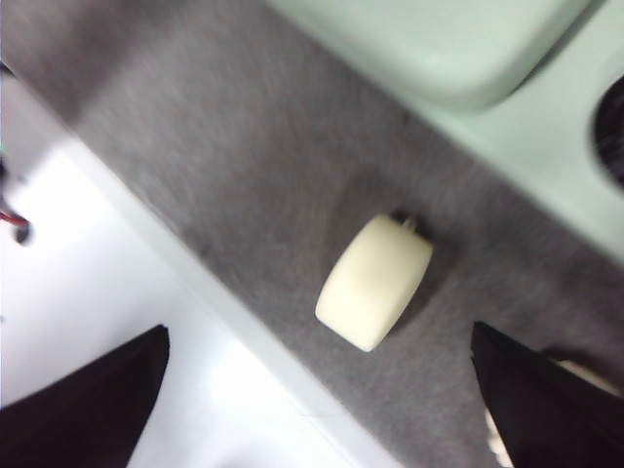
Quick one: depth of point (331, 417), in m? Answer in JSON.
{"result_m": 0.24}
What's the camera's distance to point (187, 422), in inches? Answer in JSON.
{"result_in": 11}
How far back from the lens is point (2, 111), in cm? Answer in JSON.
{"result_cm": 34}
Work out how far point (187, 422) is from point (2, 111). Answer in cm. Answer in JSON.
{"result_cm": 27}
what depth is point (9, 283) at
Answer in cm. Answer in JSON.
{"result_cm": 33}
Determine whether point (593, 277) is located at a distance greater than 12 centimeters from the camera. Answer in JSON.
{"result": true}
